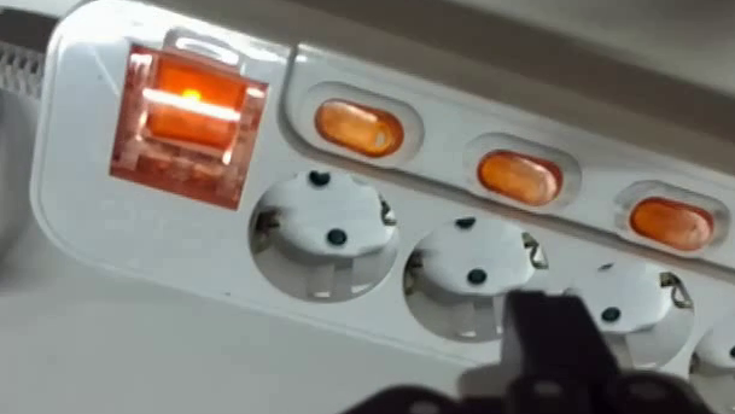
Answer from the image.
distance camera to pixel <694, 237>: 22.8cm
camera distance difference pixel <59, 320> vs pixel <466, 88>: 7.4cm
farther item, pixel <283, 51> vs pixel <338, 243>: pixel <338, 243>
the larger lit red switch at <190, 126> depth (from camera): 21.7cm
distance between pixel <59, 320> and the larger lit red switch at <190, 126>: 11.0cm
